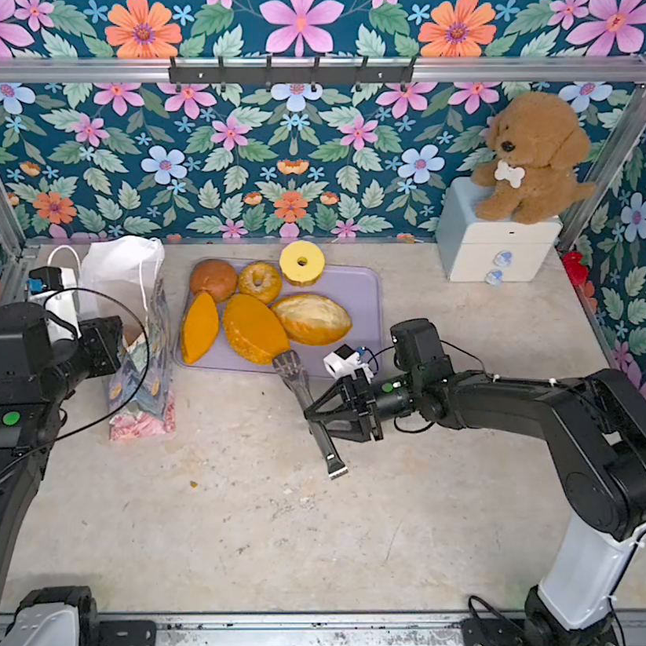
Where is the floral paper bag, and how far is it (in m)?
(127, 277), 0.909 m
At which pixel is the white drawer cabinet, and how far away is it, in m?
(474, 249), 1.085 m
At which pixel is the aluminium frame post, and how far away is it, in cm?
(615, 168), 108.8 cm
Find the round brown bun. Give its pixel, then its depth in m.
(210, 276), 1.094 m
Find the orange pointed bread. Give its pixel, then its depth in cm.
(200, 331), 104.9 cm
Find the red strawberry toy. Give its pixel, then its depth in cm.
(578, 273), 119.3 cm
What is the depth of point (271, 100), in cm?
101.5
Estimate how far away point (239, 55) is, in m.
0.95
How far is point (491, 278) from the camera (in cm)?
112.9
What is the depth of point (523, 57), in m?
0.95
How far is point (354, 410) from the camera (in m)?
0.79
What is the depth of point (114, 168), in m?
1.13
